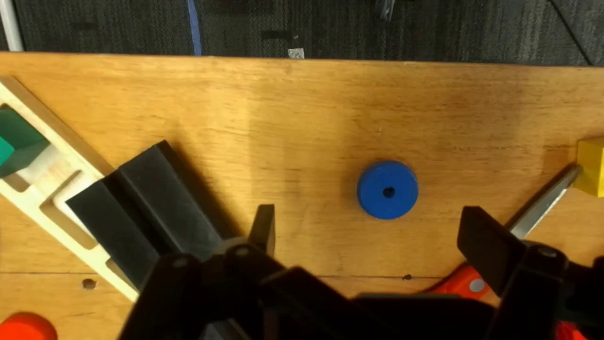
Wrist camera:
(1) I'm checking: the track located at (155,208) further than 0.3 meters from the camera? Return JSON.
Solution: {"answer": false}
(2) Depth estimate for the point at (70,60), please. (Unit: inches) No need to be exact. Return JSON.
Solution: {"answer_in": 8}
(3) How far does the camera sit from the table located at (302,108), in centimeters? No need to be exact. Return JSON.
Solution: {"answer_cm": 21}
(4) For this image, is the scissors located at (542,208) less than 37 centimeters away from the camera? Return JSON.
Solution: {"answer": true}
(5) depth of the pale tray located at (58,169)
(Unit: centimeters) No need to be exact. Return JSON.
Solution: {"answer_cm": 21}
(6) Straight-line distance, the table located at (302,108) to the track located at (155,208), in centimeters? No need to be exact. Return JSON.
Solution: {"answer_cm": 10}
